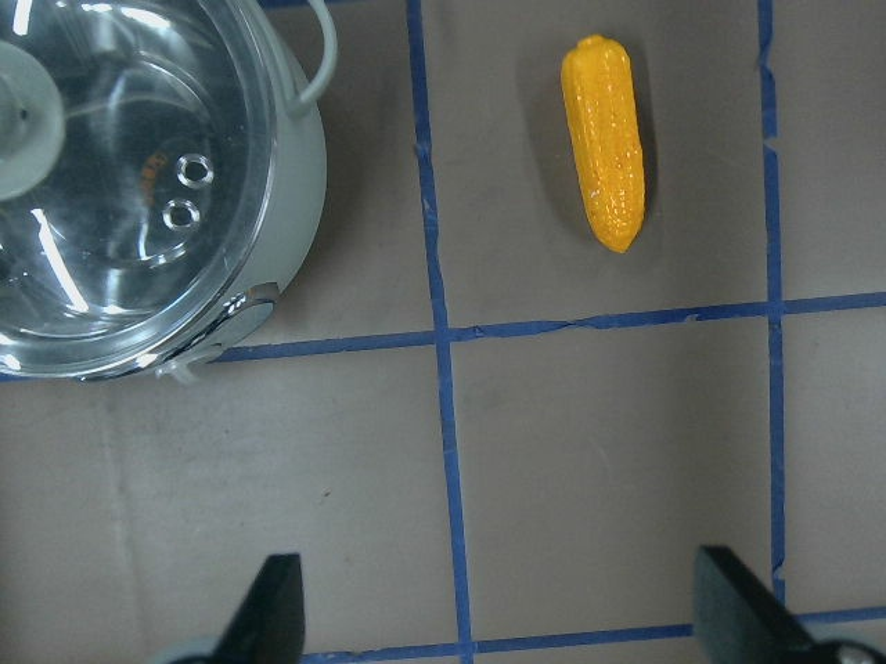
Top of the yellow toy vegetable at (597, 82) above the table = 33 millimeters.
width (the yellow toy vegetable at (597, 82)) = 41 millimeters.
